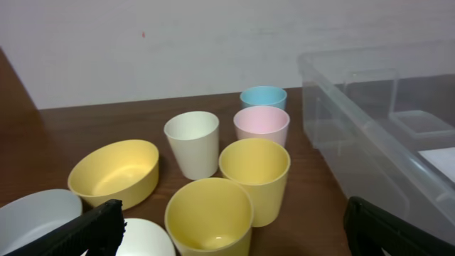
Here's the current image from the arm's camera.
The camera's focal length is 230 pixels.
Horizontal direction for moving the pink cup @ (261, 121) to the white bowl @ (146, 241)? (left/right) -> left
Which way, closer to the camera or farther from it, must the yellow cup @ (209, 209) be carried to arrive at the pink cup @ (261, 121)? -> farther
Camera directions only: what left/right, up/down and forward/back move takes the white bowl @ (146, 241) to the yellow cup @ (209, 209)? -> right 0.066 m, up 0.033 m, forward 0.003 m
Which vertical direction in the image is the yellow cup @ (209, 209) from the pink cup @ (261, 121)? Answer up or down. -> down
